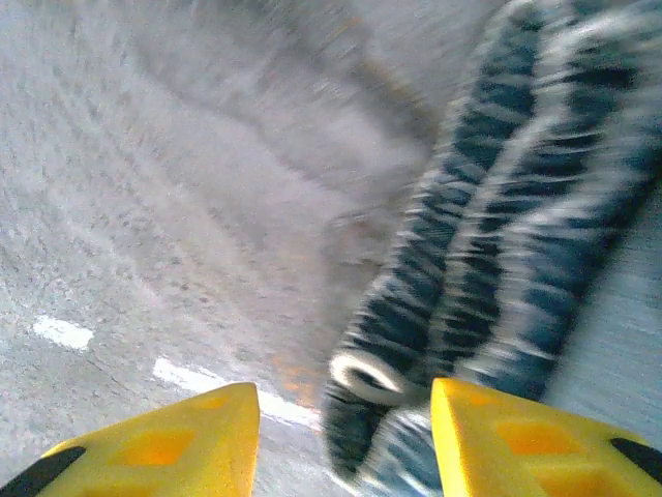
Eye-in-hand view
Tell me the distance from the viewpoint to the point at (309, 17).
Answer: From where the picture was taken, the point at (309, 17) is about 13.6 centimeters away.
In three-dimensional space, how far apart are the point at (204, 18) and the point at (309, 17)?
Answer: The point at (309, 17) lies at a distance from the point at (204, 18) of about 3.4 centimeters.
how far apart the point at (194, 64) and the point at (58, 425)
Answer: The point at (194, 64) and the point at (58, 425) are 13.6 centimeters apart.
